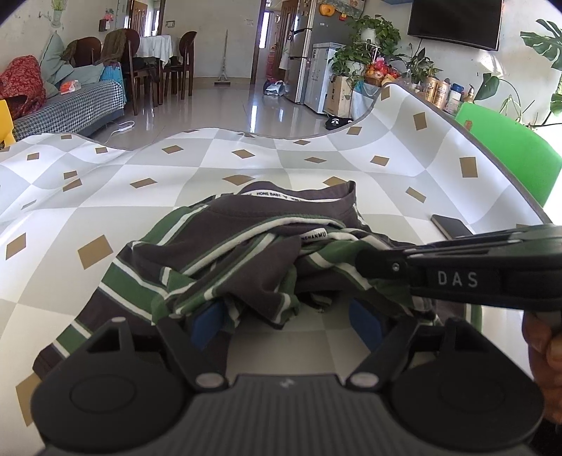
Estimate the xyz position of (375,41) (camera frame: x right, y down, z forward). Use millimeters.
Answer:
(737, -1667, 1618)

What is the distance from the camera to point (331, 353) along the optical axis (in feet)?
0.68

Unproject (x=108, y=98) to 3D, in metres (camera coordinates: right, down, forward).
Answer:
(-1.317, -1.058, 1.379)

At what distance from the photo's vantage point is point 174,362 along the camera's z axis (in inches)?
2.65

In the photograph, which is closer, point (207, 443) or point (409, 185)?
point (207, 443)

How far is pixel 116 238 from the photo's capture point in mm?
280

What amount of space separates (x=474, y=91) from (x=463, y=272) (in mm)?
1678

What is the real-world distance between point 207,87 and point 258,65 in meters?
1.19

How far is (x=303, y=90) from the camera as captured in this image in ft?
8.55

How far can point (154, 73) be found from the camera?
1.87 m

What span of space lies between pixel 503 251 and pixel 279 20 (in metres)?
5.24

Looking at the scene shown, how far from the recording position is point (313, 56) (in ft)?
7.42

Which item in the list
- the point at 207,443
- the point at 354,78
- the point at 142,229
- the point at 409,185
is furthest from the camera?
the point at 354,78

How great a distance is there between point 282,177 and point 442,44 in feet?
6.09

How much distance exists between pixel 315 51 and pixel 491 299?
9.553ft

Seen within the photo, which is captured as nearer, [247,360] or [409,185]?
[247,360]

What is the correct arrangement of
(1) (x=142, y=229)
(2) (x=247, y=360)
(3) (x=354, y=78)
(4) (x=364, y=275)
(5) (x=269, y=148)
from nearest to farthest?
(4) (x=364, y=275) → (2) (x=247, y=360) → (1) (x=142, y=229) → (5) (x=269, y=148) → (3) (x=354, y=78)

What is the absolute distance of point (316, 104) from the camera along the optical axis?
2.33m

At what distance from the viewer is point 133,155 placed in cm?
51.2

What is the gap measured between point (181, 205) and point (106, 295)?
182mm

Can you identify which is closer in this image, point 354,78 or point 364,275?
point 364,275

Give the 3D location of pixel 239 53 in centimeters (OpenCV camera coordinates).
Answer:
(-84.5, -334.6, 373.2)

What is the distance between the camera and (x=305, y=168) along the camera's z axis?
22.05 inches
